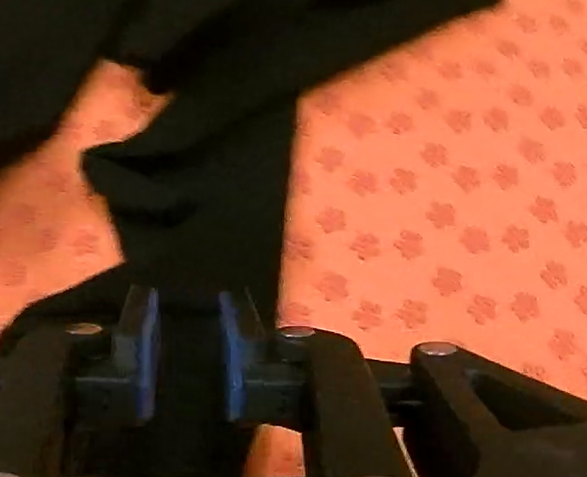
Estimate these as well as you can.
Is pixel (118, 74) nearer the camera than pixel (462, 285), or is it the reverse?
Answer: Pixel (462, 285) is the nearer one.
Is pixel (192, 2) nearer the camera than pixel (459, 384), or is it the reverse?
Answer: Pixel (459, 384) is the nearer one.
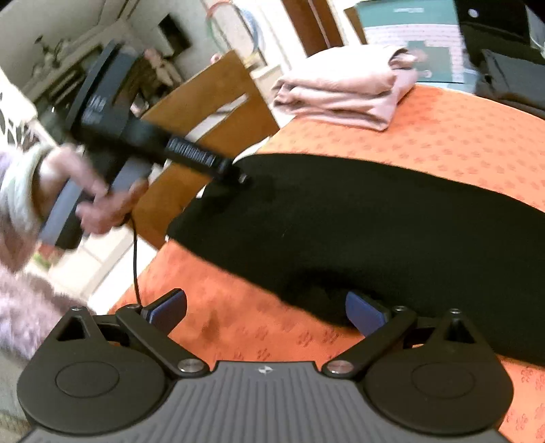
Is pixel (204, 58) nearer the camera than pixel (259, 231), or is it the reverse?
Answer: Pixel (259, 231) is the nearer one.
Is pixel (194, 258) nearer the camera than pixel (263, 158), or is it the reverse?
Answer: Pixel (194, 258) is the nearer one.
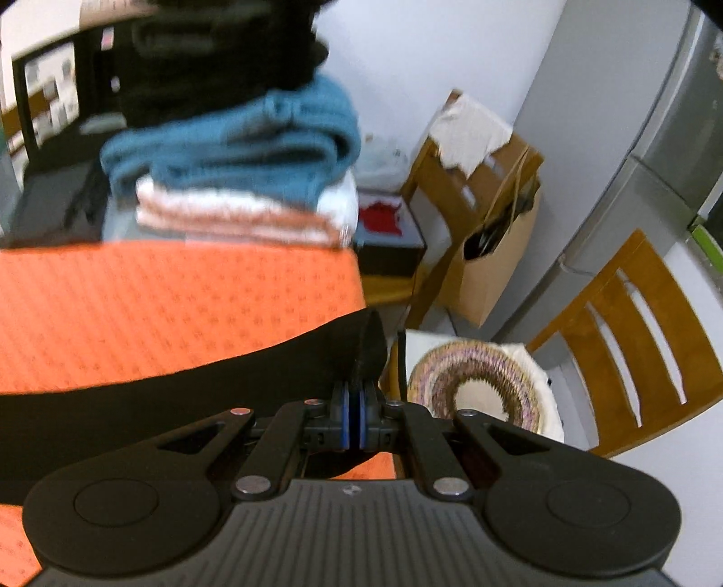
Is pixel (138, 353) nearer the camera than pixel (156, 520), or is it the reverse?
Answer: Pixel (156, 520) is the nearer one.
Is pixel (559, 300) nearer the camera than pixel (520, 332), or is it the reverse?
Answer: Pixel (559, 300) is the nearer one.
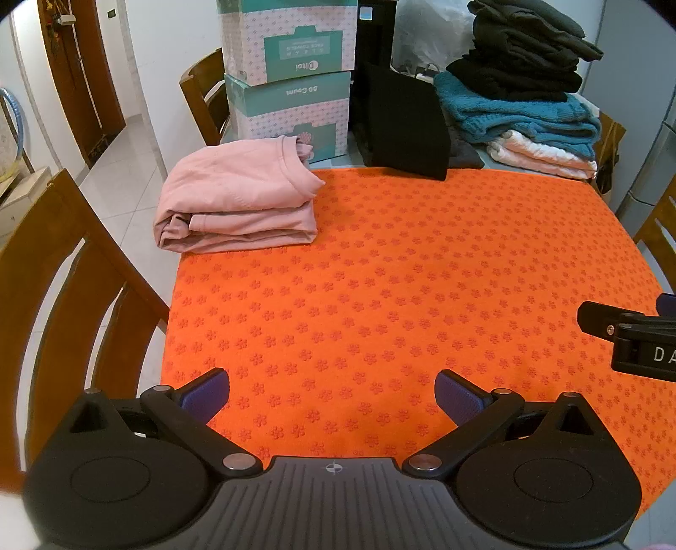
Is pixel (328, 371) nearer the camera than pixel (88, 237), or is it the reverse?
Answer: Pixel (328, 371) is the nearer one.
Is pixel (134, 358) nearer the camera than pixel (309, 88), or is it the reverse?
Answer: Pixel (309, 88) is the nearer one.
